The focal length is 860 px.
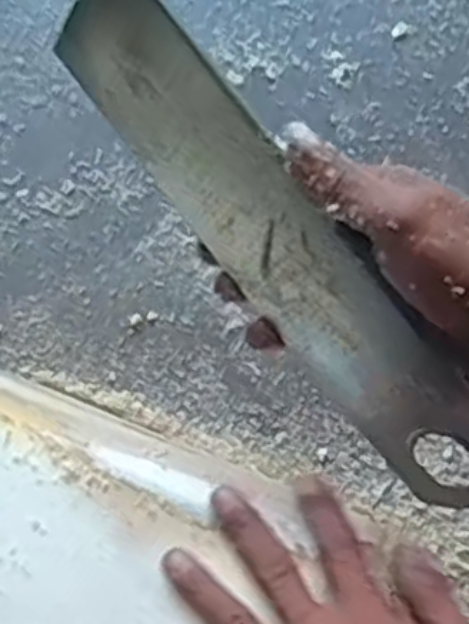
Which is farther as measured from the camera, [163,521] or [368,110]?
[368,110]

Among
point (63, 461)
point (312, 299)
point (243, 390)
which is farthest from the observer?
point (243, 390)

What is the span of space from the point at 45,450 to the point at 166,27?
0.746ft

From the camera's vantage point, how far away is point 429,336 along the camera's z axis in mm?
390

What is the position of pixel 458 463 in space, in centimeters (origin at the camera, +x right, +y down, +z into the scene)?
(10.9, 7.4, 41.3)

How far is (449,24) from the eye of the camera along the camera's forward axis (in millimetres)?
705

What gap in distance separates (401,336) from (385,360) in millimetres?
17

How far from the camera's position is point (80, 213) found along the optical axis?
64.0cm

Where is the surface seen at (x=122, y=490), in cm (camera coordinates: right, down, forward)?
(-6.0, 9.6, 45.4)

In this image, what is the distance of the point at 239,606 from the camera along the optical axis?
411 mm

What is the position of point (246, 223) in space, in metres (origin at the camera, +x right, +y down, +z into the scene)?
(0.006, -0.042, 0.420)

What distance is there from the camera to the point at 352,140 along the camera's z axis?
665mm

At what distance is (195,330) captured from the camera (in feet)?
2.00

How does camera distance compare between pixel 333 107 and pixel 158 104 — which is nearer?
pixel 158 104

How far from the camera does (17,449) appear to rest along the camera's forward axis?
0.47 meters

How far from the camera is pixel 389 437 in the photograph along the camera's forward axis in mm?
437

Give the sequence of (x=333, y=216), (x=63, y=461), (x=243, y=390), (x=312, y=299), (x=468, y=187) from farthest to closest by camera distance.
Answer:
(x=468, y=187) → (x=243, y=390) → (x=63, y=461) → (x=312, y=299) → (x=333, y=216)

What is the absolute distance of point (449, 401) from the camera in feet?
1.32

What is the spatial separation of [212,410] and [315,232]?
22.3cm

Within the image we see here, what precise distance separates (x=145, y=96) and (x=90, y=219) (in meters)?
0.23

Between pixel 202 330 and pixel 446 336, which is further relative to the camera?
pixel 202 330
